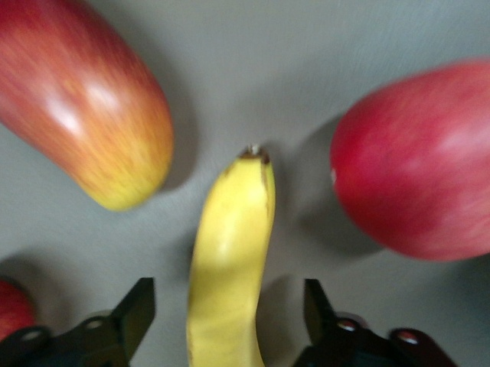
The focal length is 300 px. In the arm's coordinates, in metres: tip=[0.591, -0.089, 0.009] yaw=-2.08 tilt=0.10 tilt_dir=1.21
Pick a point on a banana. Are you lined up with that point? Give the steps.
Banana: pixel (237, 217)
Spot straight below the gripper: (228, 298)
Gap right in the image ≈ 0.009 m
Gap up in the image ≈ 0.051 m
Image right, in the arm's axes = (cos(yaw), sin(yaw)) = (cos(-2.08), sin(-2.08)) = (-0.487, -0.873)
Image up, in the arm's axes = (-sin(yaw), cos(yaw)) = (0.873, -0.487)
Move = gap right × image right + gap up × image up = 0.009 × (-0.487, -0.873) + 0.051 × (0.873, -0.487) = (0.040, -0.033) m
Goal = tip + move = (0.591, -0.089) + (0.040, -0.033) = (0.631, -0.122) m
Length of the move = √(0.040² + (-0.033)²) = 0.052 m
Lined up (within 0.02 m)? 0.052 ≥ 0.02, so no
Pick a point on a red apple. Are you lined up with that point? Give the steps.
Red apple: pixel (16, 307)
Spot straight below the gripper: (228, 298)
Gap right in the image ≈ -0.118 m
Gap up in the image ≈ -0.004 m
Image right, in the arm's axes = (cos(yaw), sin(yaw)) = (cos(-2.08), sin(-2.08)) = (-0.487, -0.873)
Image up, in the arm's axes = (-sin(yaw), cos(yaw)) = (0.873, -0.487)
Move = gap right × image right + gap up × image up = -0.118 × (-0.487, -0.873) + (-0.004) × (0.873, -0.487) = (0.054, 0.105) m
Goal = tip + move = (0.591, -0.089) + (0.054, 0.105) = (0.645, 0.016) m
Length of the move = √(0.054² + 0.105²) = 0.118 m
Lined up (within 0.02 m)? 0.118 ≥ 0.02, so no
